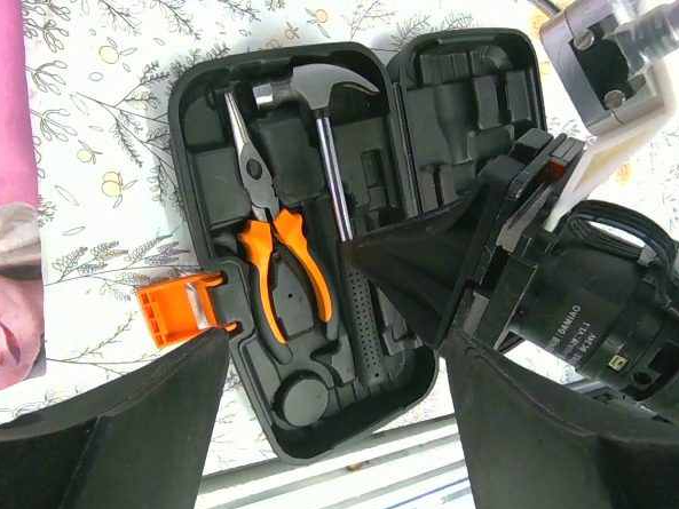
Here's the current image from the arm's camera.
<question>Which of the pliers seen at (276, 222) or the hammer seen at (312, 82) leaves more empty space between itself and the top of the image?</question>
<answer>the pliers</answer>
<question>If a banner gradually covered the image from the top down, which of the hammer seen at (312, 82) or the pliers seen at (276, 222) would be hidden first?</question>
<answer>the hammer</answer>
